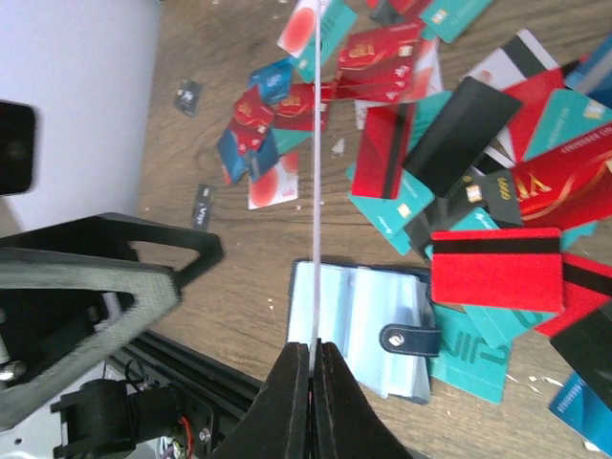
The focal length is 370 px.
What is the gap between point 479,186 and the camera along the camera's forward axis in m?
0.273

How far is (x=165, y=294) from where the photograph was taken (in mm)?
143

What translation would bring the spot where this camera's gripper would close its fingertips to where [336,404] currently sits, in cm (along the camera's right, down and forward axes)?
(0.4, -0.5, -3.2)

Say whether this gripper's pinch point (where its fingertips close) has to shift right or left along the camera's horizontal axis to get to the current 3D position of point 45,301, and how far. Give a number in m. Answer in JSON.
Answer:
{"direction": "left", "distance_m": 0.109}

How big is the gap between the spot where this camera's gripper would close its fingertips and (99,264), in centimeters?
9.1

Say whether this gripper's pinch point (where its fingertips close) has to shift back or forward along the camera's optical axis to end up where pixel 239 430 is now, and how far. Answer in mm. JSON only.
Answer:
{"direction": "back", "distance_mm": 40}

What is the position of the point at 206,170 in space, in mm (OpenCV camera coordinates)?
(-145, -87, 553)

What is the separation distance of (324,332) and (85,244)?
215 mm

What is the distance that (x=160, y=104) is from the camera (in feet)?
2.290

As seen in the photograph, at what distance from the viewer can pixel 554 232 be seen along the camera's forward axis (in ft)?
0.778

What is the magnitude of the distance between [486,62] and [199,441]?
1.688ft

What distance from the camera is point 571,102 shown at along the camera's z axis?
24.0 centimetres

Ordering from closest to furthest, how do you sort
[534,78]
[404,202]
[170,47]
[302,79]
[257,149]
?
1. [534,78]
2. [404,202]
3. [302,79]
4. [257,149]
5. [170,47]

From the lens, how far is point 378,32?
1.168 ft

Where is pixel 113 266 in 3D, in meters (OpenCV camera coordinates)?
(-0.071, 0.014, 0.139)

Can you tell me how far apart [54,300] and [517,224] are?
10.69 inches

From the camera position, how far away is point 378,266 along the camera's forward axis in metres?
0.330

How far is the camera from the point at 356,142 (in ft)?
1.190

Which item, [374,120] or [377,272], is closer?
[377,272]

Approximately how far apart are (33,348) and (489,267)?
0.867 ft

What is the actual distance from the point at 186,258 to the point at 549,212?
0.468 metres

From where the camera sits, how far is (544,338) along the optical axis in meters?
0.237

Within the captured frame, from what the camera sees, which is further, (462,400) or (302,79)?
(302,79)

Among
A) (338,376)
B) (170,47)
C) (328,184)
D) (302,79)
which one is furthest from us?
(170,47)

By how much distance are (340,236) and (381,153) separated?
8.7cm

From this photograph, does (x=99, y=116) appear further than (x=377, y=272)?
Yes

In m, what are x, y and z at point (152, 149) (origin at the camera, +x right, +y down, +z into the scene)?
(-0.285, -0.150, 0.699)
